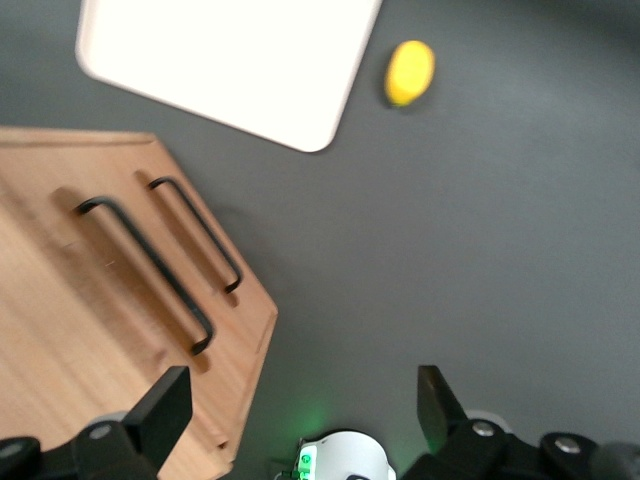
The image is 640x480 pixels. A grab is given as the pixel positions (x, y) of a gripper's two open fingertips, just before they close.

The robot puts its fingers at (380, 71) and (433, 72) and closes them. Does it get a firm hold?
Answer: Yes

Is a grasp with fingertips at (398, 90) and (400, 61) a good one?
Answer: No

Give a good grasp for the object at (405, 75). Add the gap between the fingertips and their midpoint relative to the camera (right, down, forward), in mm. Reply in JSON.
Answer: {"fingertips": [[382, 67], [431, 84]], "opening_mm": 73, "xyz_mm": [116, -232, 543]}

